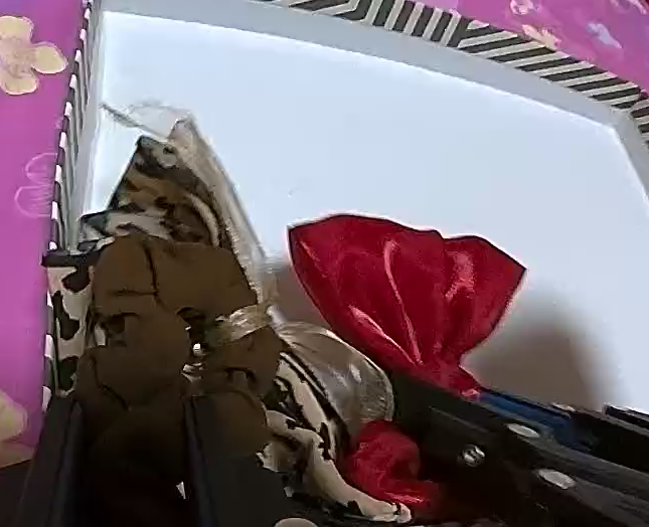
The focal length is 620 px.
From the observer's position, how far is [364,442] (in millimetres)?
150

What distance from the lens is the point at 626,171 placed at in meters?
0.350

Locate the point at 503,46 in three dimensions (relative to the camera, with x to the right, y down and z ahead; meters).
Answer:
(0.102, -0.112, 0.310)

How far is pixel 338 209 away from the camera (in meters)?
0.233

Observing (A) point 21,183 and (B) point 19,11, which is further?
(B) point 19,11

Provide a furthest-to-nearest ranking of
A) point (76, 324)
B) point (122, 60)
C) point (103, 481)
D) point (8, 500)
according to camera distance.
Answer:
point (122, 60) > point (76, 324) > point (103, 481) > point (8, 500)

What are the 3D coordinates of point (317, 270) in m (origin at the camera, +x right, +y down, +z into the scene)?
(-0.002, 0.002, 0.170)

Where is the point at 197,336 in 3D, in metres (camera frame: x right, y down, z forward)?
(-0.029, 0.017, 0.142)

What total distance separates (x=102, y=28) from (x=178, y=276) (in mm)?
155

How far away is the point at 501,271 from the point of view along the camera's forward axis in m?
0.177

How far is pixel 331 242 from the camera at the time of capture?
171mm

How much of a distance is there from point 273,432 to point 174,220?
0.198ft

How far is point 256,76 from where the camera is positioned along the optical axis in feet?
0.847

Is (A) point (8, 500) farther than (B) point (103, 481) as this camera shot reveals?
No

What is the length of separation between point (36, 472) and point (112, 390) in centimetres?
3.4

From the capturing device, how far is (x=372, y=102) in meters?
0.279

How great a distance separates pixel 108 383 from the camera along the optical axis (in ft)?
0.388

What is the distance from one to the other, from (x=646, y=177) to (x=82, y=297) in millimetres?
342

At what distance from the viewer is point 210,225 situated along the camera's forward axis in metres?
0.157

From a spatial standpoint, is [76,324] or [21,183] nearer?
[76,324]

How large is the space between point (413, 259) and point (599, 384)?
12.9cm

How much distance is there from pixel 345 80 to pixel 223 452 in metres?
0.217

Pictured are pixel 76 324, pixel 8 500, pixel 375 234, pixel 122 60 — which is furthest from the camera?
pixel 122 60
